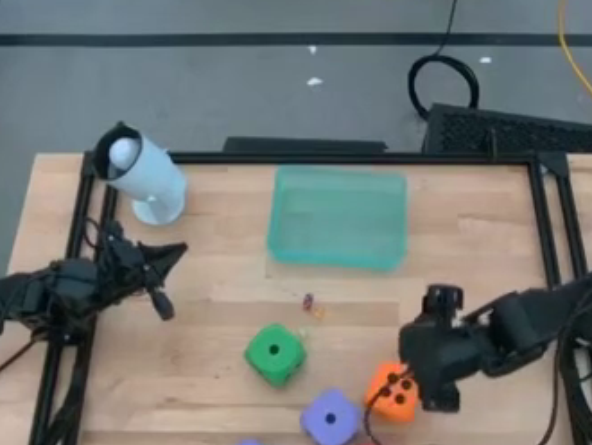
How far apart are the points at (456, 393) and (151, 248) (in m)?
0.52
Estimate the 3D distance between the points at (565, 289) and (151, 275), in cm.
60.1
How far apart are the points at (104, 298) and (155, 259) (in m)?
0.10
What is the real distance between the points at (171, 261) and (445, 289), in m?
0.44
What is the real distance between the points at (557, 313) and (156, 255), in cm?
61.0
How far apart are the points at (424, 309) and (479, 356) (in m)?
0.17
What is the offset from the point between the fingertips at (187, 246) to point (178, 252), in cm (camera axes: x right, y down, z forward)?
-1.1, 0.9, -1.6
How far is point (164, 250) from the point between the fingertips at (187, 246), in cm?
4.1
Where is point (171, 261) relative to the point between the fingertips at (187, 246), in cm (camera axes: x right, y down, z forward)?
-2.0, 2.3, -2.9
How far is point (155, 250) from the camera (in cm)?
93.2
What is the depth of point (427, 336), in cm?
76.8
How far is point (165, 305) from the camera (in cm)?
87.8
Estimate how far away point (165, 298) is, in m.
0.88
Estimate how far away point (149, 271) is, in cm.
90.8
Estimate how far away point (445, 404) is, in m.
0.78
